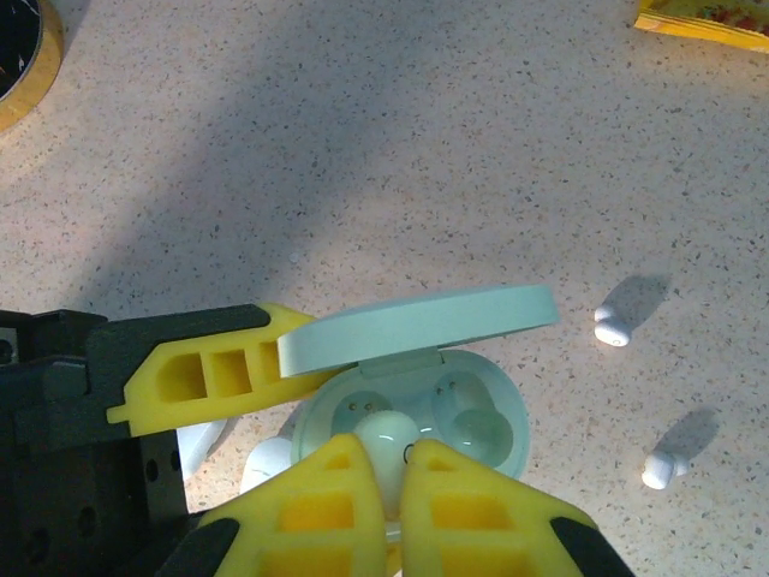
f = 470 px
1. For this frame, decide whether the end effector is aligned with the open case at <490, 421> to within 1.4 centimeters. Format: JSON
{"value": false}
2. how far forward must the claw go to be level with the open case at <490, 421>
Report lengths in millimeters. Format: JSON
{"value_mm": 21}
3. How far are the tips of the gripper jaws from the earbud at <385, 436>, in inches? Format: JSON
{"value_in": 0.4}
